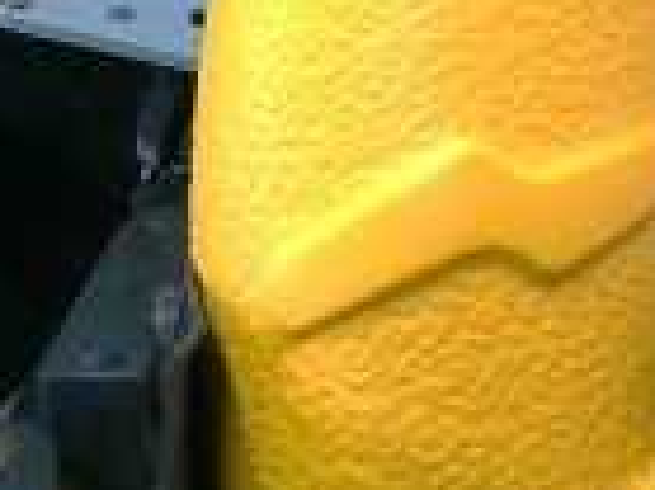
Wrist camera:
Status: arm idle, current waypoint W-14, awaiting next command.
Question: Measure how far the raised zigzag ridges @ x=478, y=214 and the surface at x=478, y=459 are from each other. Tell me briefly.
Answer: Between the raised zigzag ridges @ x=478, y=214 and the surface at x=478, y=459, the distance is 1.8 cm.

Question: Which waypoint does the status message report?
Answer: The status message reports waypoint W-14.

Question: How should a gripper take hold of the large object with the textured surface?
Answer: Grip firmly, checking for slip

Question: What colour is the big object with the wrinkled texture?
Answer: Bright yellow

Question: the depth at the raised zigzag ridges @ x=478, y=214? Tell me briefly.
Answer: The range from the camera to the raised zigzag ridges @ x=478, y=214 is 7.2 cm.

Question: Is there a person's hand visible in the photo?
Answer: No, there is no hand in view.

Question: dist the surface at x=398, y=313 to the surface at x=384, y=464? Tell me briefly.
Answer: The straight-line distance between the surface at x=398, y=313 and the surface at x=384, y=464 is 1.1 cm.

